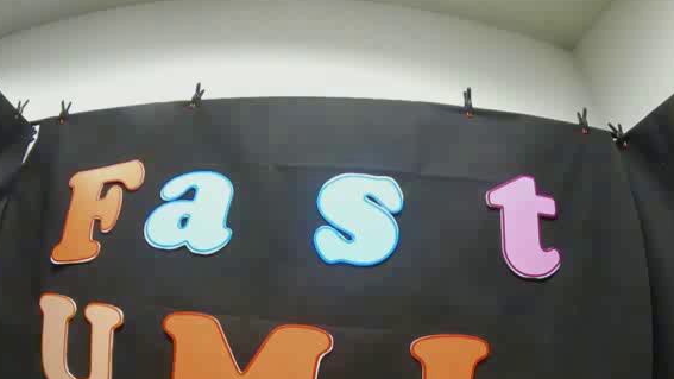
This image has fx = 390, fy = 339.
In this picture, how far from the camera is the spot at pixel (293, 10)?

73 in

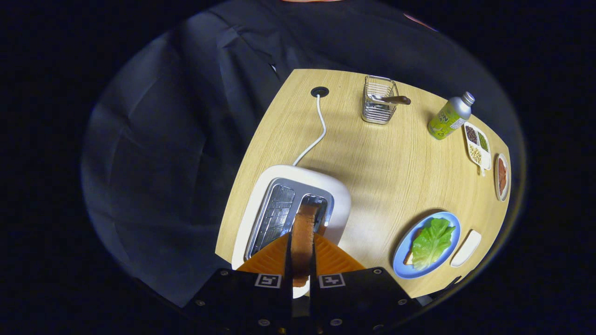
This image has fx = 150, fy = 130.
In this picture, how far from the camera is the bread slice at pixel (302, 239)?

4 in

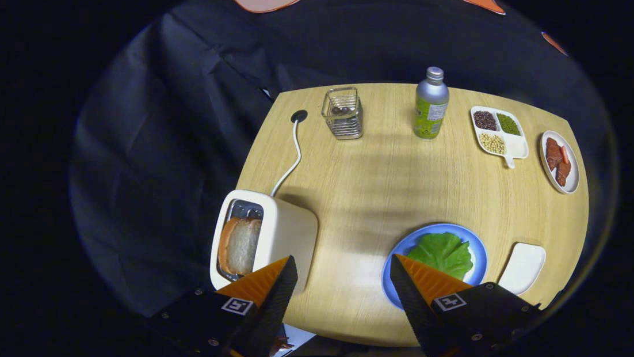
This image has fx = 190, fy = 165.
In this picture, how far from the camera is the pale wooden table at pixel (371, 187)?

15 in

